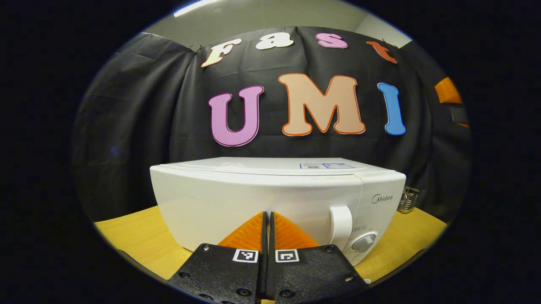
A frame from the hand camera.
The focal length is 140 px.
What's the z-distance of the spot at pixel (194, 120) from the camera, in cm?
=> 63.8 cm
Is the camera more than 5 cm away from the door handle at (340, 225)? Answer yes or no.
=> Yes
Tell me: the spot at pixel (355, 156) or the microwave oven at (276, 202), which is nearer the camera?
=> The microwave oven at (276, 202)
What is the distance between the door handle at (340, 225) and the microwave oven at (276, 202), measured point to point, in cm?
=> 7.1 cm
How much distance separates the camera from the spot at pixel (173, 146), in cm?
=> 65.6 cm
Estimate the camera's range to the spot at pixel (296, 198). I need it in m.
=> 0.126 m
